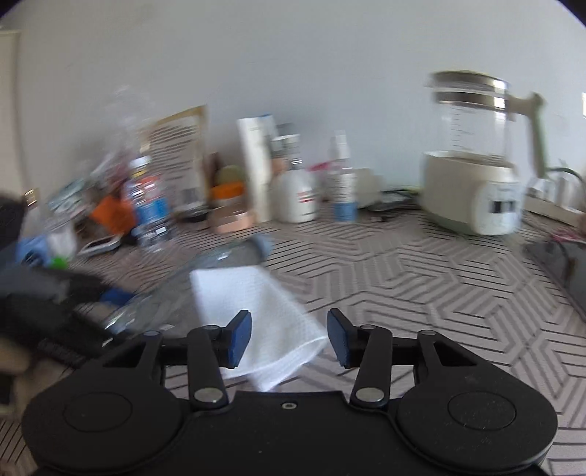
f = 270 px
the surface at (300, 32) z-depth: 17.3 inches
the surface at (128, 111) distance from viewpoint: 15.9 inches
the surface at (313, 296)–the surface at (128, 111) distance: 18.8 inches
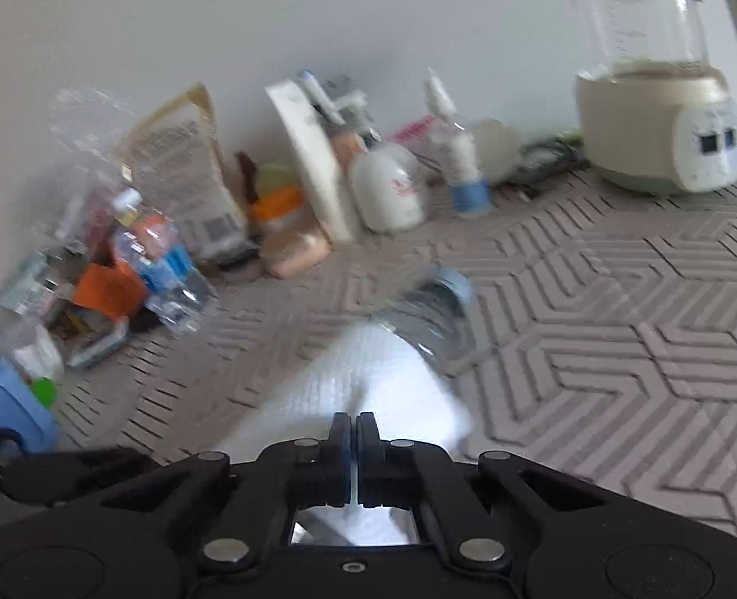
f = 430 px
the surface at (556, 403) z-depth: 7.7 inches
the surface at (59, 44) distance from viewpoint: 18.6 inches
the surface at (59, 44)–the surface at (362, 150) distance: 22.0 inches
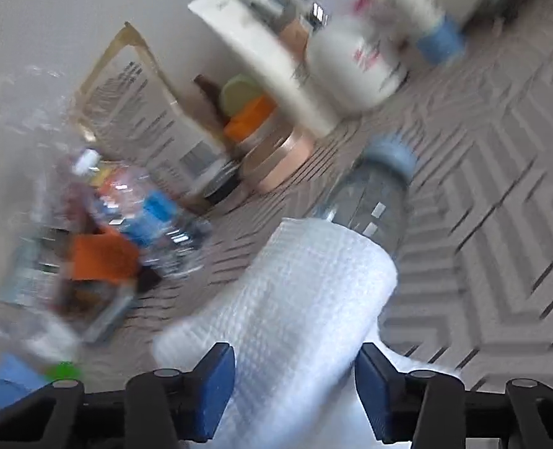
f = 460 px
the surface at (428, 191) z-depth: 9.9 inches
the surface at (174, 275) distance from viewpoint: 18.1 inches
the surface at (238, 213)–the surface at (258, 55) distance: 6.3 inches
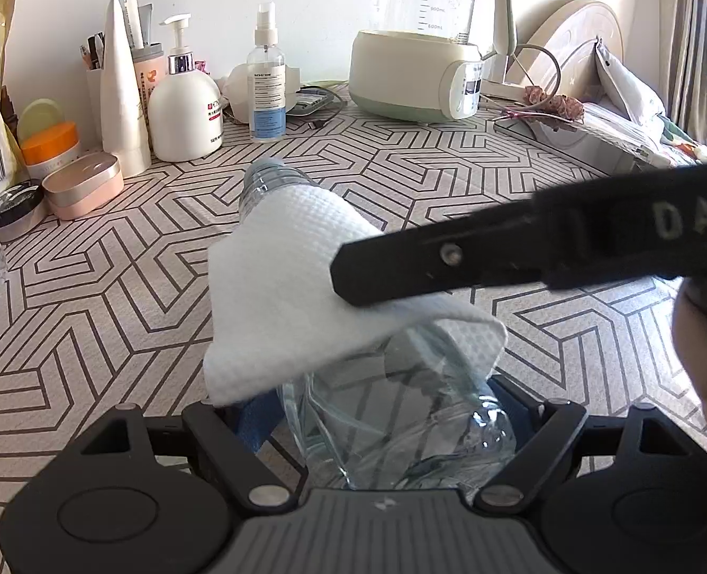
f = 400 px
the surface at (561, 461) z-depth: 2.7 inches
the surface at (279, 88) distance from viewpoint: 13.7 inches
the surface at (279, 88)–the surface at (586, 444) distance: 14.8 inches
